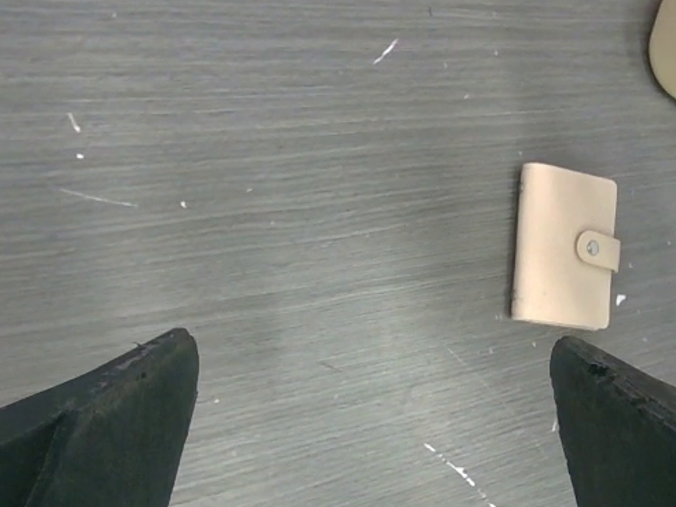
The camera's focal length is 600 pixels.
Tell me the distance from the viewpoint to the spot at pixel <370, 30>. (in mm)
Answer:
About 375 mm
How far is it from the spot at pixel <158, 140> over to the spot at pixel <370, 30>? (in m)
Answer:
About 0.148 m
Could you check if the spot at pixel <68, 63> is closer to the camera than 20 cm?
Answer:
No
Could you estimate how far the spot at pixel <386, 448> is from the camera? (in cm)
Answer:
About 35.1 cm
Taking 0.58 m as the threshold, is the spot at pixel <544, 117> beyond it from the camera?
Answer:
No
